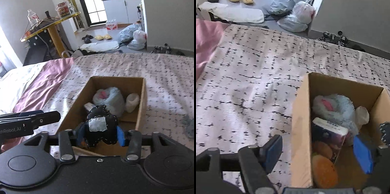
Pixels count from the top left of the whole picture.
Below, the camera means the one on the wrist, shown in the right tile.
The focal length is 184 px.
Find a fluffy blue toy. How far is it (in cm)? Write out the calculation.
Pixel: (336, 104)
Endpoints: (314, 97), (355, 119)
Apparent size = sqrt((355 - 314)^2 + (119 - 97)^2) = 47 px
Real size: about 8.0 cm
Distance from the camera = focal length * real size / apparent size = 184 * 8.0 / 47 = 31.3 cm
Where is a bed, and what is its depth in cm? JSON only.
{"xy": [247, 77], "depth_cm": 39.2}
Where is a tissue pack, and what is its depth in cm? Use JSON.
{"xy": [330, 135], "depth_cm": 25.8}
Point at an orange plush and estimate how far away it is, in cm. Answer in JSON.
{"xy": [325, 171], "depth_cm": 24.1}
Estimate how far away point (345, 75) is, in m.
0.52
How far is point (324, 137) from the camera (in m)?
0.26
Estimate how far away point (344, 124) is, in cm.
27.8
